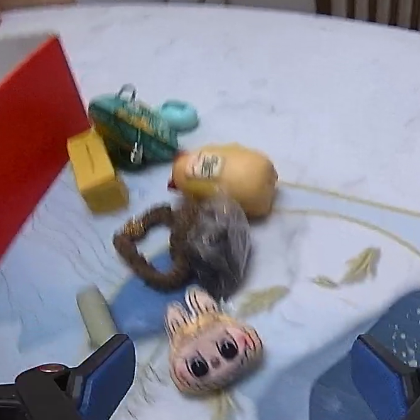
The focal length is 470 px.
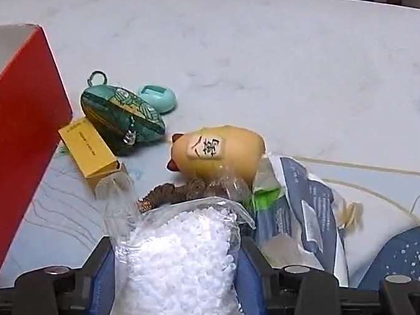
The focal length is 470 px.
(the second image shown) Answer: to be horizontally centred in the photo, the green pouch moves right.
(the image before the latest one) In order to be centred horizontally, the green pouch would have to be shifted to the right.
